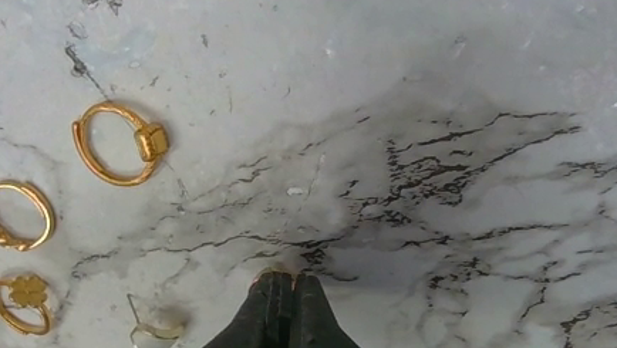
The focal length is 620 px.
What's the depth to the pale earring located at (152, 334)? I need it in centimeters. Approximately 17.1 cm
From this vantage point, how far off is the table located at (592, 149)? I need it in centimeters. Approximately 12.5 cm
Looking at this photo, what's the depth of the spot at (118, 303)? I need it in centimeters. Approximately 17.4 cm
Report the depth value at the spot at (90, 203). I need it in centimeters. Approximately 16.2 cm
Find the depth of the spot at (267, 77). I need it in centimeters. Approximately 13.5 cm
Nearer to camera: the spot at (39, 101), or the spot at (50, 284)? The spot at (39, 101)
